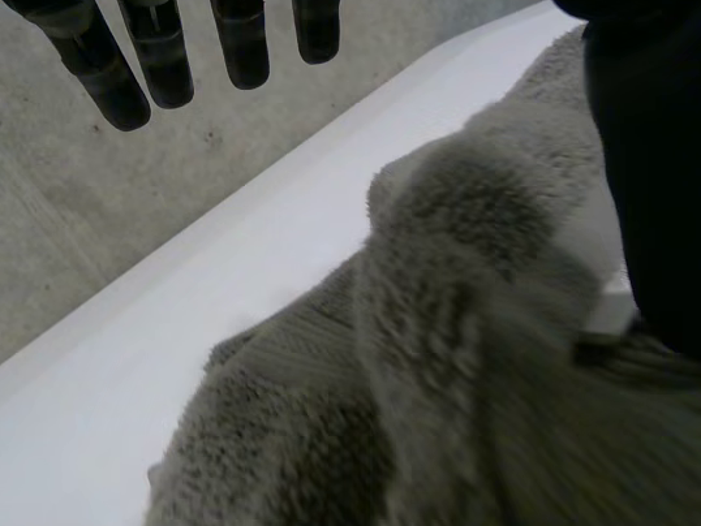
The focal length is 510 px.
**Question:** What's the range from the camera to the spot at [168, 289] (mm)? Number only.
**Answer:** 412

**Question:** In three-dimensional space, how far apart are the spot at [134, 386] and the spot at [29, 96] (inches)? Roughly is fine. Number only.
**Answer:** 16

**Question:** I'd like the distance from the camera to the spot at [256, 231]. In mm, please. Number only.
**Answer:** 423

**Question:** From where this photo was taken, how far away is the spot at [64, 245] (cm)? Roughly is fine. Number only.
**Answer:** 55

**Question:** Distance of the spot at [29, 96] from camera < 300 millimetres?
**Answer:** no

